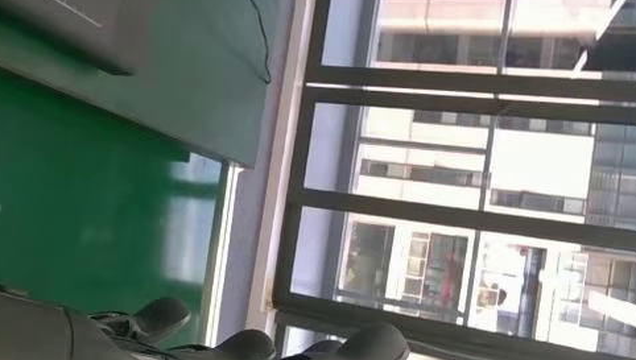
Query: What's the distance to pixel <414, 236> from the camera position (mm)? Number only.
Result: 2490
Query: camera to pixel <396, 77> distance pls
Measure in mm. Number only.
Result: 2620
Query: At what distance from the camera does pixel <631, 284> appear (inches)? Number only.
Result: 87.3
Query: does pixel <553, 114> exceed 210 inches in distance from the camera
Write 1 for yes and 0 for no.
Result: 0
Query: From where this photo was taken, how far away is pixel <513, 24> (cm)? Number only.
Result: 252.0
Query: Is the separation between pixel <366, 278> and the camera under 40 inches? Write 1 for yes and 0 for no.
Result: 0
